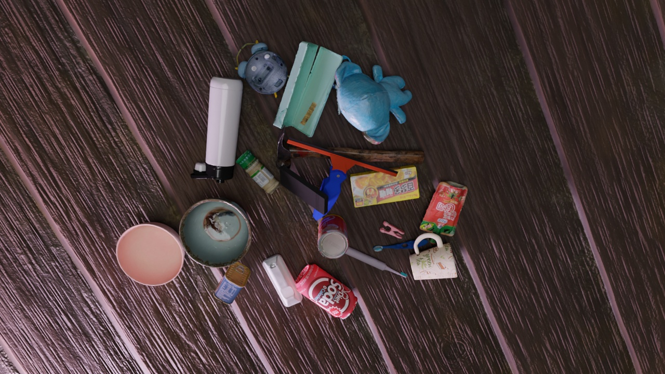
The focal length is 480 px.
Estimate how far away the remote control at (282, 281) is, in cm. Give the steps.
Opposite edges: (270, 256), (295, 304)
Real size across the line of sight ~ 13.1 cm
Apparent size = sqrt((295 - 270)**2 + (304 - 256)**2) = 54 px
Distance = focal length * real size / apparent size = 480 * 13.1 / 54 = 116.4 cm
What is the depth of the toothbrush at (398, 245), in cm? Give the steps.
Opposite edges: (373, 250), (429, 241)
Real size across the line of sight ~ 13.4 cm
Apparent size = sqrt((429 - 373)**2 + (250 - 241)**2) = 57 px
Distance = focal length * real size / apparent size = 480 * 13.4 / 57 = 112.8 cm
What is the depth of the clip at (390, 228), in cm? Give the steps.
Opposite edges: (380, 227), (401, 238)
Real size across the line of sight ~ 5.7 cm
Apparent size = sqrt((401 - 380)**2 + (238 - 227)**2) = 24 px
Distance = focal length * real size / apparent size = 480 * 5.7 / 24 = 114.0 cm
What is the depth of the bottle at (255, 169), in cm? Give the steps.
Opposite edges: (241, 154), (275, 190)
Real size across the line of sight ~ 11.1 cm
Apparent size = sqrt((275 - 241)**2 + (190 - 154)**2) = 50 px
Distance = focal length * real size / apparent size = 480 * 11.1 / 50 = 106.6 cm
